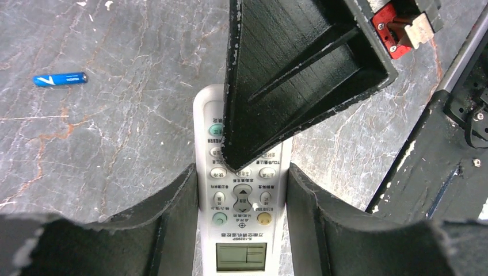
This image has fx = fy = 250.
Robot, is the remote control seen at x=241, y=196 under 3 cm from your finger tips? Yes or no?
Yes

